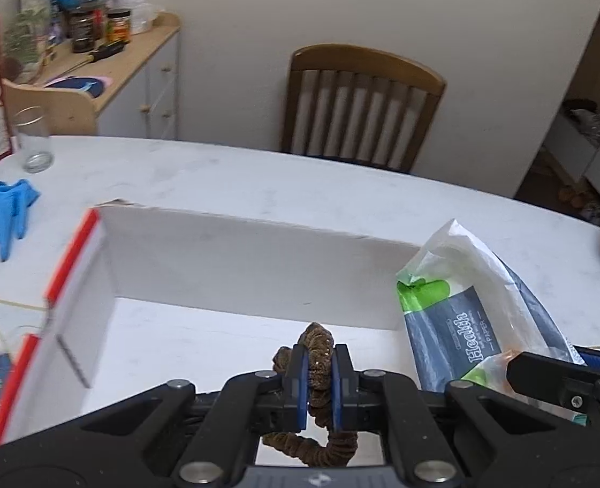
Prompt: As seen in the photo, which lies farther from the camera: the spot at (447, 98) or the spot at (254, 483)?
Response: the spot at (447, 98)

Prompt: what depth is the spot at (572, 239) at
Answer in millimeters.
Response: 568 mm

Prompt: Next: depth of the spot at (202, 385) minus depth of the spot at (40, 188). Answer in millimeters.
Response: -140 mm

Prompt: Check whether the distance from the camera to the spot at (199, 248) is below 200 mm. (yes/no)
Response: no

